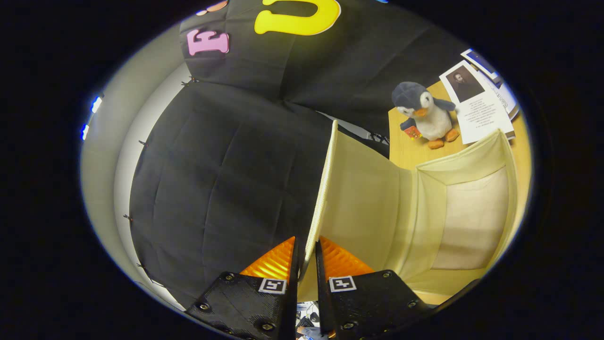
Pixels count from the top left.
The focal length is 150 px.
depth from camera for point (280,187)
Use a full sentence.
Point (280,187) is at a depth of 79.1 centimeters.

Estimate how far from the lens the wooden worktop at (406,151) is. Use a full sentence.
The z-distance from the camera to the wooden worktop at (406,151) is 50.6 centimeters.

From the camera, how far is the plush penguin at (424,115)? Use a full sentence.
From the look of it, the plush penguin at (424,115) is 26.9 centimeters from the camera.

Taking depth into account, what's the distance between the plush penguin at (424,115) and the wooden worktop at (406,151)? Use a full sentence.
The vector from the plush penguin at (424,115) to the wooden worktop at (406,151) has a length of 26.1 centimeters.

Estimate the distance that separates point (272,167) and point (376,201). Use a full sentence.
The estimated distance from point (376,201) to point (272,167) is 67.4 centimeters.

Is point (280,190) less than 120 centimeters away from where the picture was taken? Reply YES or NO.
YES.

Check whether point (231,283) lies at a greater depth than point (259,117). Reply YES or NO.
NO.

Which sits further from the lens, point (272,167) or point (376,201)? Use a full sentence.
Out of point (376,201) and point (272,167), the one further from the camera is point (272,167).

